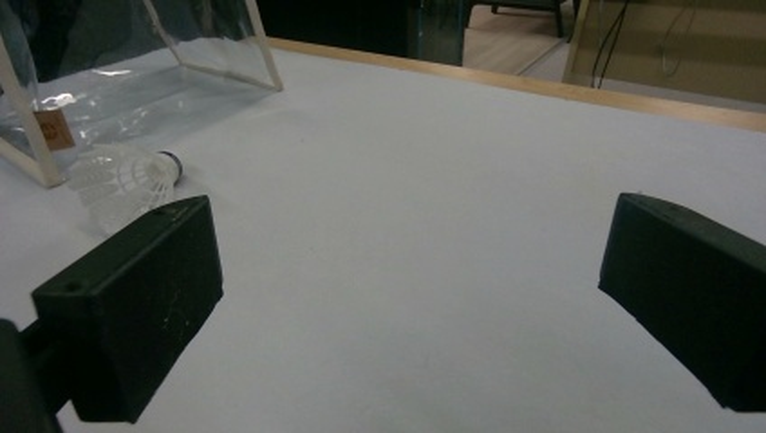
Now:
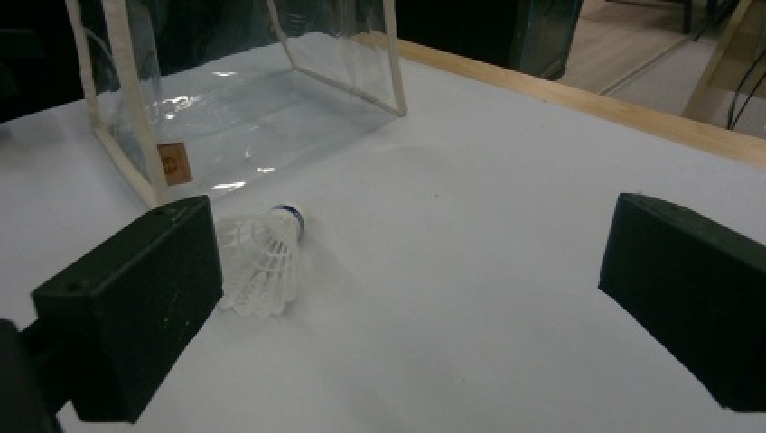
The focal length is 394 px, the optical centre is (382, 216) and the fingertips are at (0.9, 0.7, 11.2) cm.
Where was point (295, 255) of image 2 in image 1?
[175, 190]
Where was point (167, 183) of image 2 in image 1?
[49, 149]
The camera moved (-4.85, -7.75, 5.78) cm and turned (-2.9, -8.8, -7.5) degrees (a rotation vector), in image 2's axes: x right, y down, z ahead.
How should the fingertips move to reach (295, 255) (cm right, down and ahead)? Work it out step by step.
Same point in image 1: (175, 190)
Lens distortion: small
With the camera's turn undone = (175, 190) rotated by (2.9, 8.8, 7.5) degrees = (252, 151)
Shift in y = 151 - 255 = -104 px
Pixels from centre = 151 - 216 = -65 px
Depth = (focal length * move down - pixels from centre * move ahead) / shift = (394 * (-7.75) - (-65) * 5.78) / (-104) = (-3053.5 - (-375.7)) / (-104) = -2677.8 / (-104) = 25.7 cm
Right of the camera = (x - centre x) * depth / focal length = (295 - 382) * 25.7 / 394 = -5.7 cm
Down from the camera = (y - centre y) * depth / focal length = (255 - 216) * 25.7 / 394 = 2.5 cm
From the fingertips = (right, down, depth) - fingertips = (-5.7, 2.5, 25.7) - (0.9, 0.7, 11.2) = (-6.6, 1.8, 14.5) cm
Would the fingertips close on that exact spot? no
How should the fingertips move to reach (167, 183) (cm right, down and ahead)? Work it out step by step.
Same point in image 1: (49, 149)
Lens distortion: small
With the camera's turn undone = (49, 149) rotated by (2.9, 8.8, 7.5) degrees = (149, 101)
Shift in y = 101 - 183 = -82 px
Pixels from centre = 101 - 216 = -115 px
Depth = (focal length * move down - pixels from centre * move ahead) / shift = (394 * (-7.75) - (-115) * 5.78) / (-82) = (-3053.5 - (-664.7)) / (-82) = -2388.8 / (-82) = 29.1 cm
Right of the camera ≈ -16.1 cm
Down from the camera ≈ -2.5 cm
From the fingertips = (right, down, depth) - fingertips = (-16.1, -2.5, 29.1) - (0.9, 0.7, 11.2) = (-17.0, -3.2, 17.9) cm
Would the fingertips close on that exact spot? no
